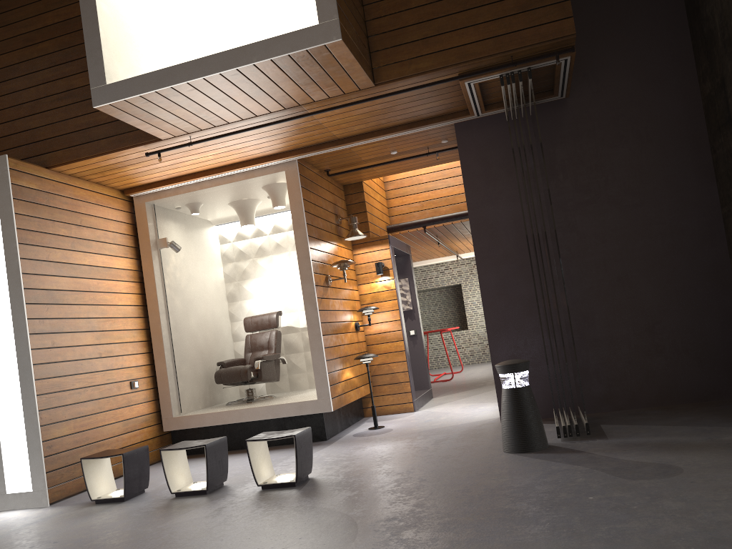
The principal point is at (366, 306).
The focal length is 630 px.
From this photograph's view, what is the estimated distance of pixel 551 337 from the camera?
6167mm

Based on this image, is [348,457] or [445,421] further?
[445,421]

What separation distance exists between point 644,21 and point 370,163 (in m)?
3.15

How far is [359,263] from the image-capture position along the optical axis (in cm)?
832

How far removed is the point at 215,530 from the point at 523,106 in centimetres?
404

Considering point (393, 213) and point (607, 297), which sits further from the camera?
point (393, 213)

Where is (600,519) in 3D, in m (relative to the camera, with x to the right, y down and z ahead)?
(1.13, 1.03, 3.06)

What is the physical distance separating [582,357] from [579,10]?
336cm

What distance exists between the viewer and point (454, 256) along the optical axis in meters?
14.1

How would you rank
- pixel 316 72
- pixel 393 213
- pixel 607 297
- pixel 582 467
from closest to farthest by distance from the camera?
1. pixel 582 467
2. pixel 316 72
3. pixel 607 297
4. pixel 393 213

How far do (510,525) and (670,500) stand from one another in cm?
82

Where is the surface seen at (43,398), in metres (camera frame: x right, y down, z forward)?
(-2.82, 0.81, 5.54)

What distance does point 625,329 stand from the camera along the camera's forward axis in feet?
19.7

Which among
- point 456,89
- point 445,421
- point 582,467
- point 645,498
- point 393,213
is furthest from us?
point 393,213

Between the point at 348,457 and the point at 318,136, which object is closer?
the point at 348,457

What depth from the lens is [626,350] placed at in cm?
599

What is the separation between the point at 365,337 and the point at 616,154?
3779 mm

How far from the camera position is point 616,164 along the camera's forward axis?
19.8ft

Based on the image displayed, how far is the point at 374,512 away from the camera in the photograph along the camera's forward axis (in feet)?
12.3

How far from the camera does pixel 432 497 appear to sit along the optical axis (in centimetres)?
389

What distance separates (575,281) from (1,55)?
601cm

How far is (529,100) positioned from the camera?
570cm

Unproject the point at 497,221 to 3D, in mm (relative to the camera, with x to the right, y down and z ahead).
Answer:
(1308, -840, 6315)
